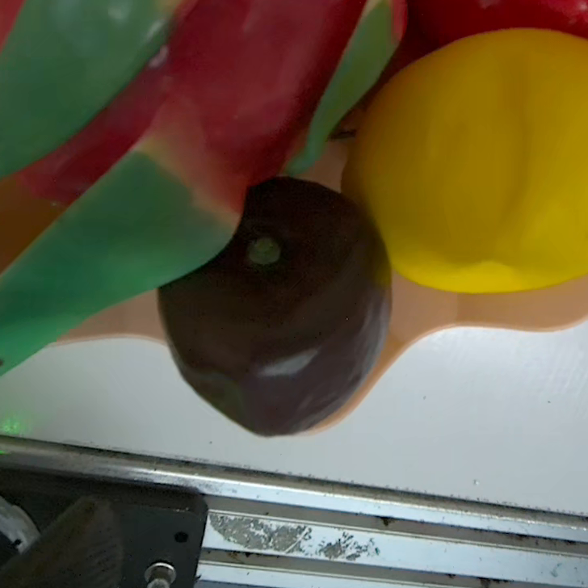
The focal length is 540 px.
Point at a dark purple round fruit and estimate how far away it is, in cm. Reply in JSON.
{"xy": [278, 314], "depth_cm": 12.0}
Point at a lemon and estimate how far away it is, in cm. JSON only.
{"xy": [514, 153], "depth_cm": 12.2}
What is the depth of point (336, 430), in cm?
24.8
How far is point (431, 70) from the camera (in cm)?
13.3
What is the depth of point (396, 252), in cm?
14.4
